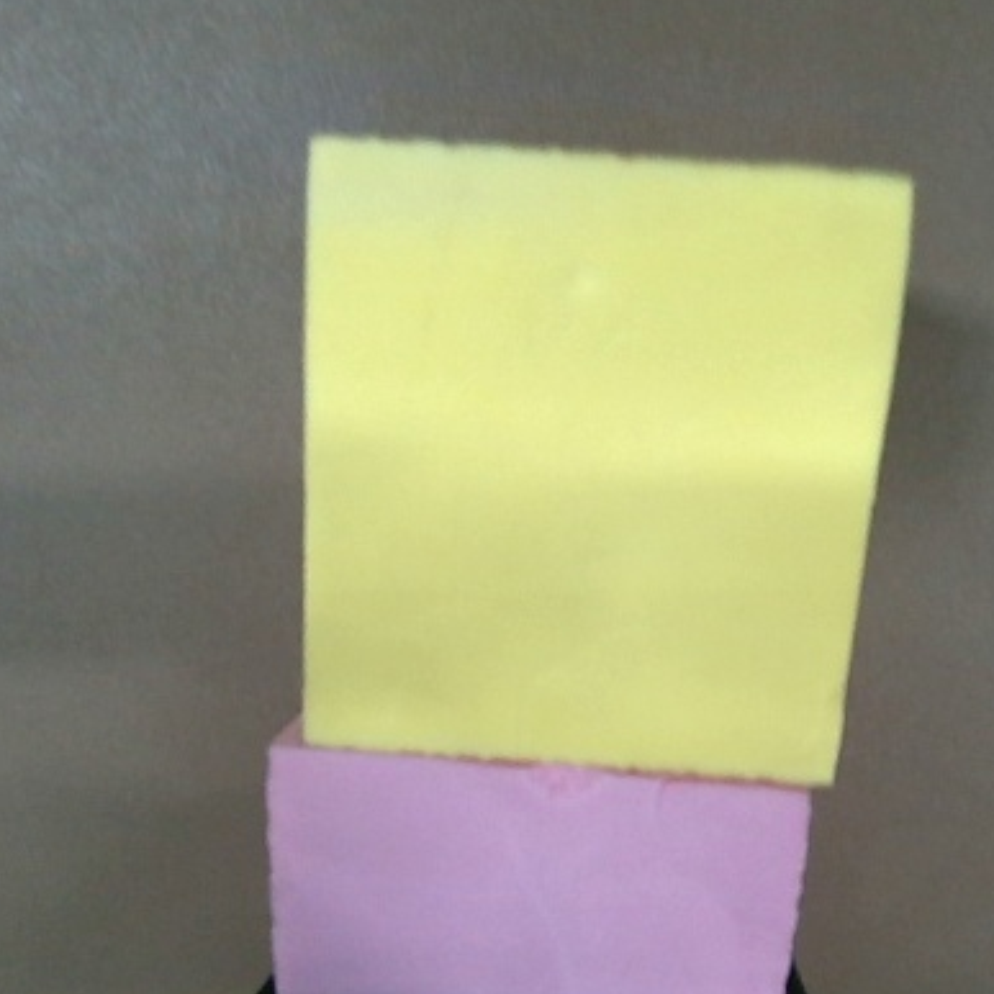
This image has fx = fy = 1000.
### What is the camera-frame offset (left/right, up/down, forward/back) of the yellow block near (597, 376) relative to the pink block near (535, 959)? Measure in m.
right by 0.007, then up by 0.063, then back by 0.017

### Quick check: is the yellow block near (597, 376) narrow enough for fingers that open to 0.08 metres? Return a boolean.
True

